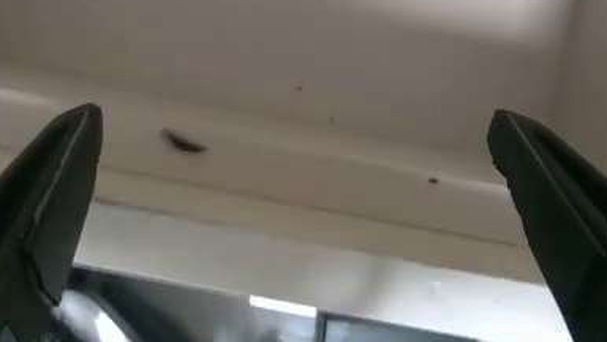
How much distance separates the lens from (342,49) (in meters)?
0.31

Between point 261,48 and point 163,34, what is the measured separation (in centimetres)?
6.0

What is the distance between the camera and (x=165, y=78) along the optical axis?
0.31 metres

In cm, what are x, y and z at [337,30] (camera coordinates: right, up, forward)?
(2.0, 8.5, 31.0)

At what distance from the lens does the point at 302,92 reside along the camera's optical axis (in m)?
0.31

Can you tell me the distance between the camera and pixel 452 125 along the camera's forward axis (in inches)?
12.57

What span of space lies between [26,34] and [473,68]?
272 mm

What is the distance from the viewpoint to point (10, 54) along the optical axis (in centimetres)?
29.6

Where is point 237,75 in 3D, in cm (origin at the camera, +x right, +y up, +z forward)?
(-4.0, 5.8, 31.0)

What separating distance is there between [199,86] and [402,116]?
0.406 feet

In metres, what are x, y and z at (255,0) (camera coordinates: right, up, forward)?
(-0.029, 0.102, 0.305)

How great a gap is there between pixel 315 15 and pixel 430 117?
0.306 feet

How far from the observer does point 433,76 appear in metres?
0.32

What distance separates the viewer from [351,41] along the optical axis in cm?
31.2

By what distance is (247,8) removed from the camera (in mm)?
305

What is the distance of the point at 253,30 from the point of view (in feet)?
1.01

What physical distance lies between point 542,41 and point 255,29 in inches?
6.81
